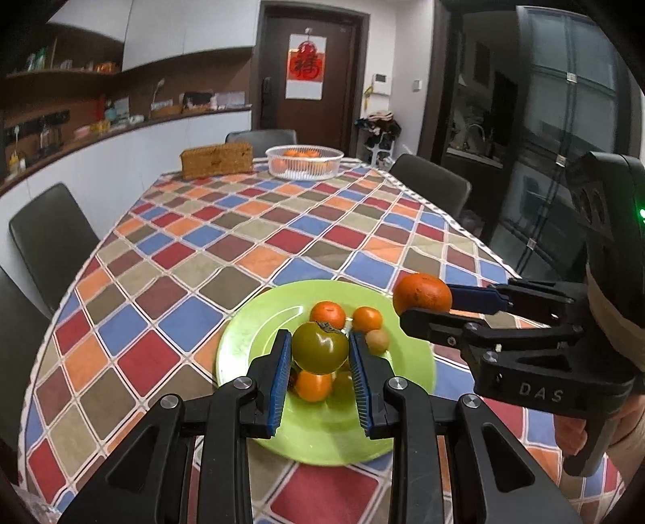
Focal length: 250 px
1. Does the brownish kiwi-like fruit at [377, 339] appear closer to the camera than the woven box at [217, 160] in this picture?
Yes
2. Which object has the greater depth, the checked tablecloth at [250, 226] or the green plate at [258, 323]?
checked tablecloth
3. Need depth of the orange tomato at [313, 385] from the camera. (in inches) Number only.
7.7
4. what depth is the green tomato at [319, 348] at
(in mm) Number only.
111
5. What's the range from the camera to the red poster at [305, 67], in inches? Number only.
65.3
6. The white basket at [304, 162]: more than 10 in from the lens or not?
Yes
